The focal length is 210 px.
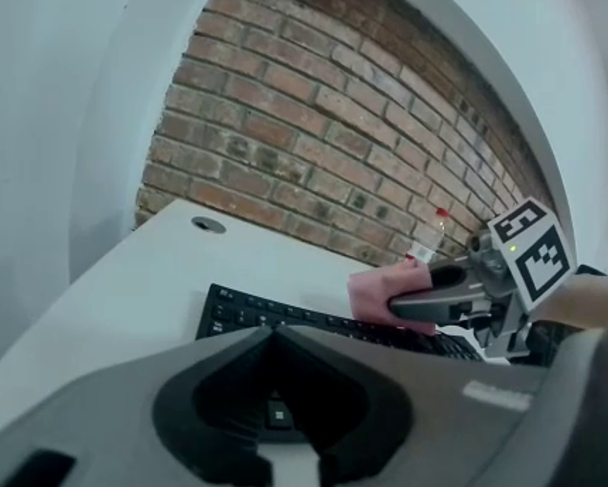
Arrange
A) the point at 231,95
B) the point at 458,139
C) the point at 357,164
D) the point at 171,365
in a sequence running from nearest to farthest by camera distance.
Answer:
the point at 171,365, the point at 231,95, the point at 357,164, the point at 458,139

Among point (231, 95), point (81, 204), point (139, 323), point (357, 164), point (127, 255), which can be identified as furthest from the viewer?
point (357, 164)

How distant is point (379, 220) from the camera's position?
0.579m

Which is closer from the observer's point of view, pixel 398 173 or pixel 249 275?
pixel 249 275

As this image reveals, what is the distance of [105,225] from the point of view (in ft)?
1.024

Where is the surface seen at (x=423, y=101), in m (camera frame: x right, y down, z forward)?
(0.336, -0.370, 0.481)

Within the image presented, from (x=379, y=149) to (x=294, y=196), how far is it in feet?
0.806

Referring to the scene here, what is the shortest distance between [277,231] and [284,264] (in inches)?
6.16

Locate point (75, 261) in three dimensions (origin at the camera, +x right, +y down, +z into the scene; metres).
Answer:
(-0.392, 0.041, 0.248)

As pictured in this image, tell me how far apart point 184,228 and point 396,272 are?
31.2cm

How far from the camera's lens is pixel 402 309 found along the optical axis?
9.07 inches

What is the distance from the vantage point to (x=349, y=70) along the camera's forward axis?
40.5cm

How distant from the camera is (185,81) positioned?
32.3cm

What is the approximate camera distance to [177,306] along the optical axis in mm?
175

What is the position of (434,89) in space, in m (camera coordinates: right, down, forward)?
(0.381, -0.410, 0.475)

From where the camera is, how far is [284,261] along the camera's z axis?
38.7 centimetres

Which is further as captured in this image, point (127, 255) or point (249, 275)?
point (249, 275)

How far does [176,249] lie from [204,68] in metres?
0.379

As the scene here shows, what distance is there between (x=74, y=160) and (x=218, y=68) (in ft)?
1.078

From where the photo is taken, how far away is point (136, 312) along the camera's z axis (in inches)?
5.63

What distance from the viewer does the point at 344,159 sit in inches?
19.13

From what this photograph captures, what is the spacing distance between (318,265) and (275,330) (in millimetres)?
340

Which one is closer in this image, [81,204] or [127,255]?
[127,255]
